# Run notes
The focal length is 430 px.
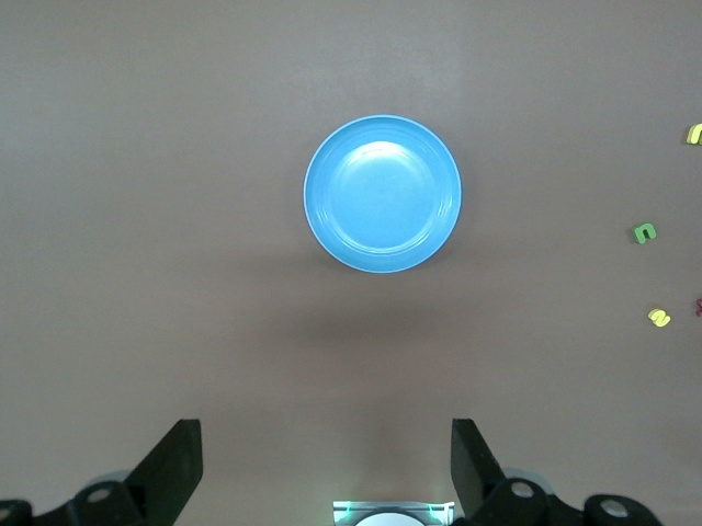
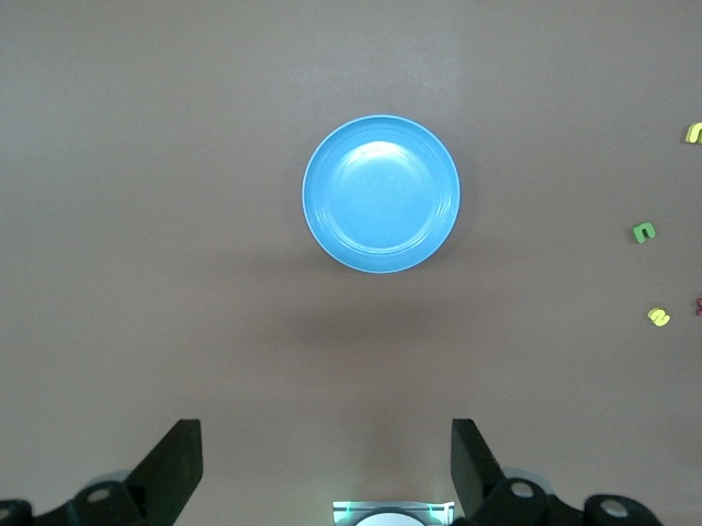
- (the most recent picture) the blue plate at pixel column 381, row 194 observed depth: 0.55 m
